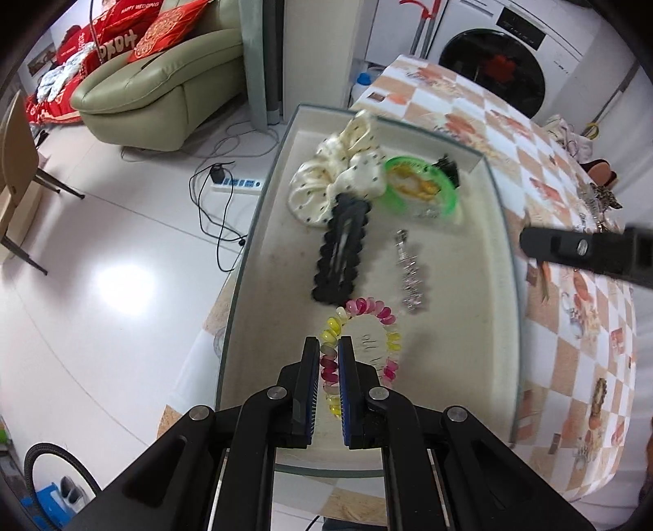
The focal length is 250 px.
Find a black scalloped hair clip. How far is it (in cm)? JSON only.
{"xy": [338, 260], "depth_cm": 17.4}
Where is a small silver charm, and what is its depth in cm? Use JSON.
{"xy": [411, 301], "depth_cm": 17.5}
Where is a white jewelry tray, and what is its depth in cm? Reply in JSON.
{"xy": [461, 343], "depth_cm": 17.5}
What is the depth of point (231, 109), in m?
1.006
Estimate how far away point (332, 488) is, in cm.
12.9
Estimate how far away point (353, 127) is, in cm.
17.0
